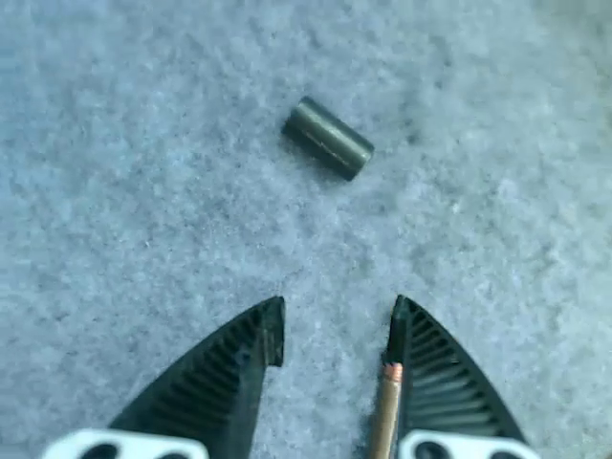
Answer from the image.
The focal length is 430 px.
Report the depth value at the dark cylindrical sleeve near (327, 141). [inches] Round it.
7 in.
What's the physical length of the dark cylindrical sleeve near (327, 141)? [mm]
35 mm.
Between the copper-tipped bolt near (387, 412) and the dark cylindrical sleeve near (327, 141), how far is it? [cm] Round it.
11 cm.
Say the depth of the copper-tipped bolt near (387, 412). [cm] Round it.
17 cm.
